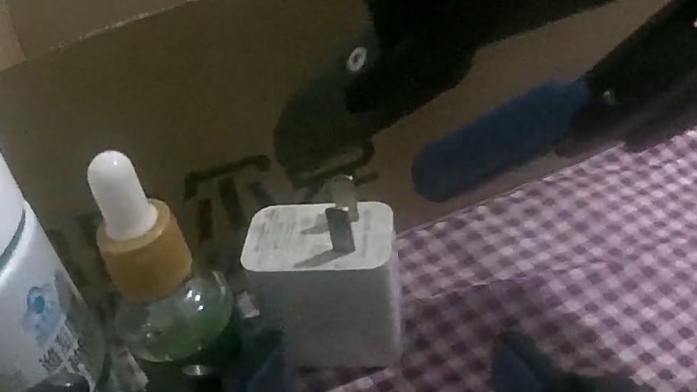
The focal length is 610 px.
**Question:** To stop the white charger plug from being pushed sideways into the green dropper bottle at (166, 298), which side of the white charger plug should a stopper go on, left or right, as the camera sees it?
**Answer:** left

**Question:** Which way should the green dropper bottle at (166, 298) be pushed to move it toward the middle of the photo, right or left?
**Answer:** right

